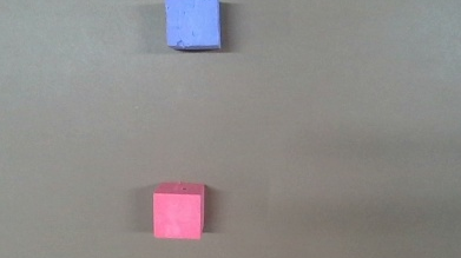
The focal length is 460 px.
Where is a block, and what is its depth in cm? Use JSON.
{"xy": [193, 14], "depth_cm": 52.5}
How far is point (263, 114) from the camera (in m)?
0.61
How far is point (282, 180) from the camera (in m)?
0.63
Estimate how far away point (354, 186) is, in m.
0.63
